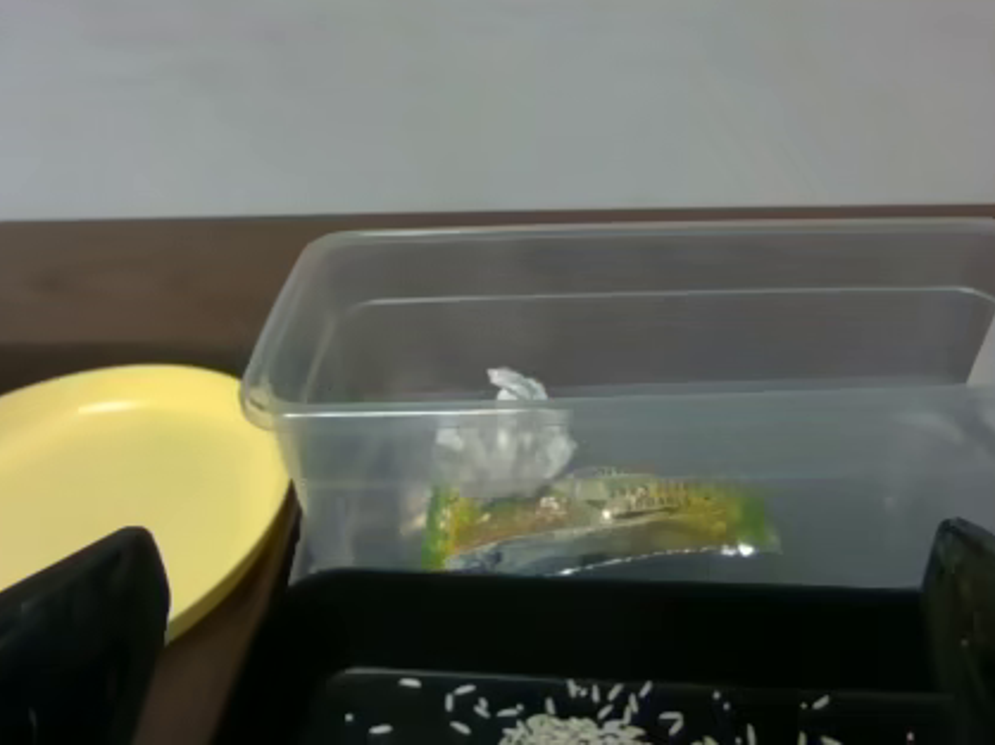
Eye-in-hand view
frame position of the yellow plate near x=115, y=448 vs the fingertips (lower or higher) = higher
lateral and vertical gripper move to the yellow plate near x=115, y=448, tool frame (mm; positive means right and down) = (-200, 141)
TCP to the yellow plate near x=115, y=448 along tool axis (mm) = 235
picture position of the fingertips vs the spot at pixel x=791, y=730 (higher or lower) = higher
